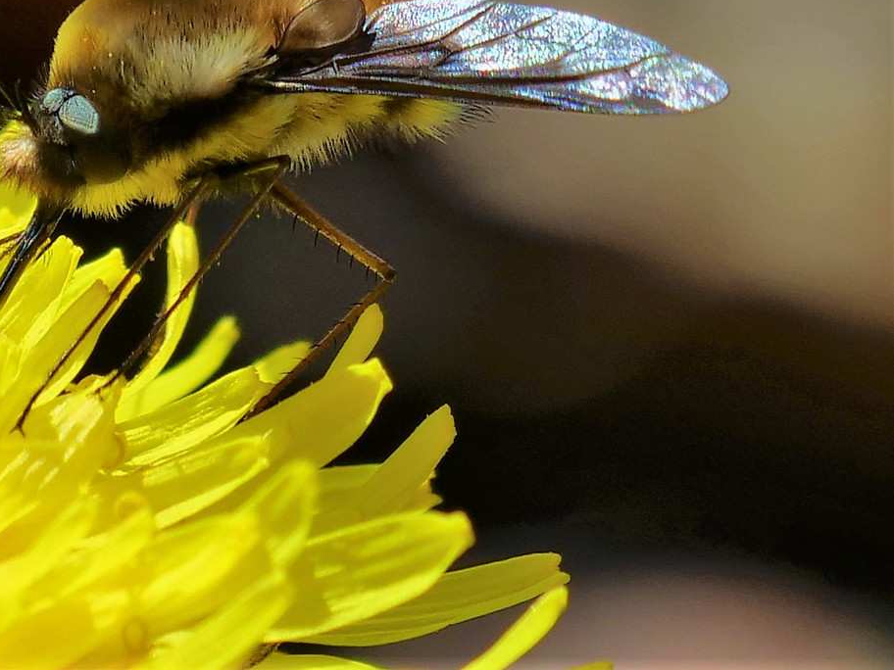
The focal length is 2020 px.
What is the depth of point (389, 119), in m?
0.05
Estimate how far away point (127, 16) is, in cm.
4.6
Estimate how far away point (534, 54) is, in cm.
4.5
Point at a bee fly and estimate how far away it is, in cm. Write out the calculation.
Pixel: (276, 82)
Edges: (7, 127), (709, 71)
Size in pixels = sqrt((709 - 7)^2 + (127 - 71)^2) = 704 px
Physical size ≈ 1.6 cm
Depth = focal length * physical size / size in pixels = 2020 * 1.6 / 704 = 4.6 cm
